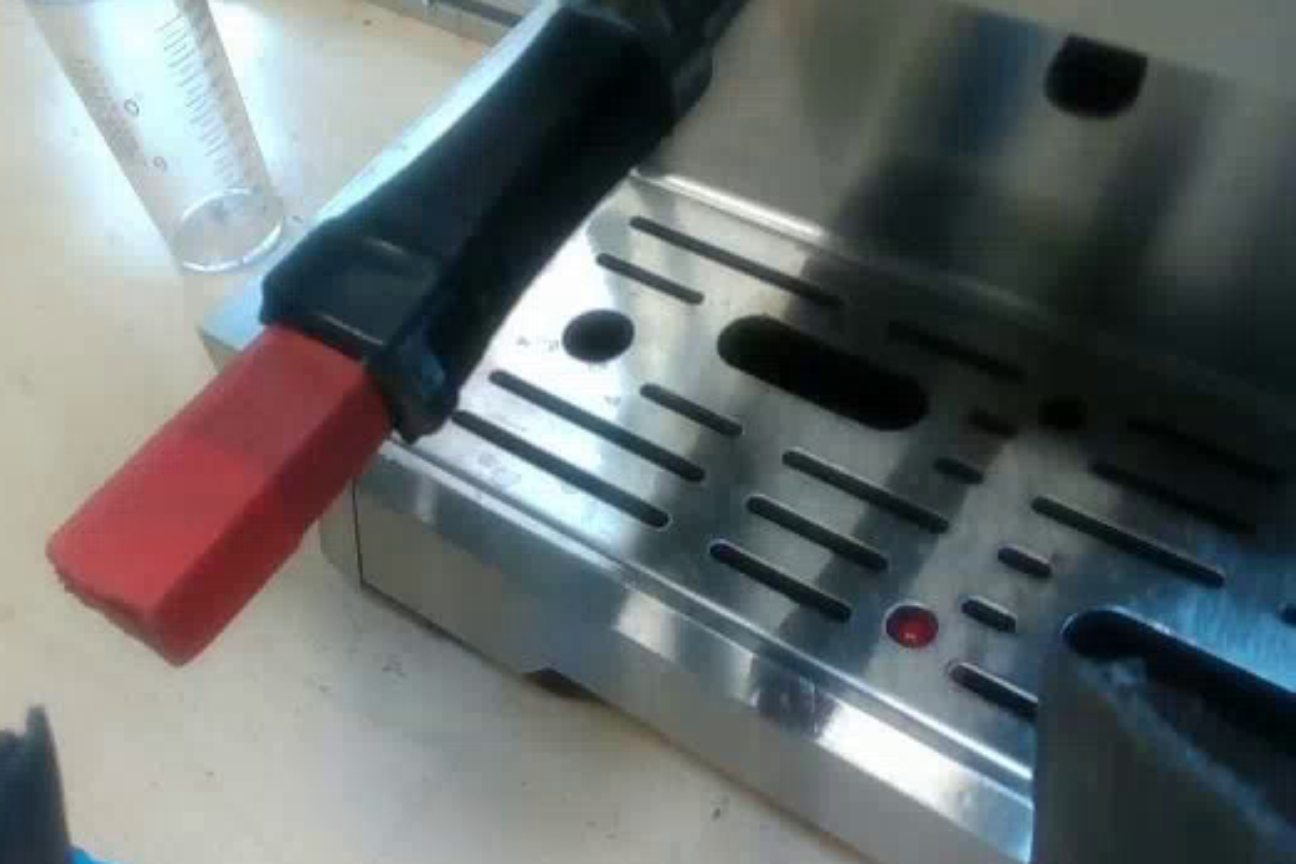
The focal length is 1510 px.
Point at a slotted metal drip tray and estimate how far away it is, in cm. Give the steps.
Position in the image: (790, 463)
Edges: (728, 768), (986, 297)
Apparent span = √((986 − 728)² + (768 − 297)²) = 537 px
True span ≈ 13.2 cm
Depth = focal length × true span / apparent span = 1510 × 13.2 / 537 = 37.1 cm
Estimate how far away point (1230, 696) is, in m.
0.30
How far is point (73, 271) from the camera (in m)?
0.53
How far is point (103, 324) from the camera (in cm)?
51.4
